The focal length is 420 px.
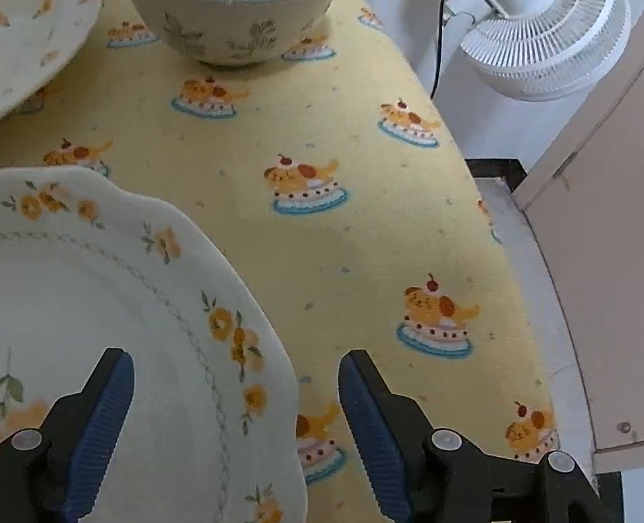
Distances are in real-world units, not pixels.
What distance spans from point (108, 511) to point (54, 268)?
0.096 m

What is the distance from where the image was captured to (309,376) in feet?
0.514

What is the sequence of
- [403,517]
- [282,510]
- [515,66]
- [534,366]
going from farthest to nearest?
1. [515,66]
2. [534,366]
3. [282,510]
4. [403,517]

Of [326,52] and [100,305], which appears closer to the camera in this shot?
[100,305]

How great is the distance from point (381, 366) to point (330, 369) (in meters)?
0.022

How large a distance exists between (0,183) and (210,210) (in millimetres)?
93

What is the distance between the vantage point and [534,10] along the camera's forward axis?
0.410 metres

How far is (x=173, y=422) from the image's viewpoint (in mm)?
130

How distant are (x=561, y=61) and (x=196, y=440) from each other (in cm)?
51.3

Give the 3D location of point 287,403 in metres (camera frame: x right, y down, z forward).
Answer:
(-0.009, 0.041, 0.116)

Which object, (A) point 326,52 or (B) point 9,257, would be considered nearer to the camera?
(B) point 9,257

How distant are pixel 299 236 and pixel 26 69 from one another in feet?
0.551

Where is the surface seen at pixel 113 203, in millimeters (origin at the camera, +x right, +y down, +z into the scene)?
(-74, -21, 135)

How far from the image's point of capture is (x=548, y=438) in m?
0.165

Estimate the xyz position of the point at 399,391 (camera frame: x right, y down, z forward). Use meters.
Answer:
(0.033, 0.052, 0.162)

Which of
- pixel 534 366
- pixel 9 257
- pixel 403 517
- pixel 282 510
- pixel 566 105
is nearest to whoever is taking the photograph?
pixel 403 517

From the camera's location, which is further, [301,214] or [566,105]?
[566,105]

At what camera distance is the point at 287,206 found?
18.8 centimetres

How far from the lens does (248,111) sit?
0.210 metres

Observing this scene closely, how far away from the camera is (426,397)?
6.41 inches

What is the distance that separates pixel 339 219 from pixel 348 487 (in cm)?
11.5

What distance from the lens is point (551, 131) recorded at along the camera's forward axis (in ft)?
3.350

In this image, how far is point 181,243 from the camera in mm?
134
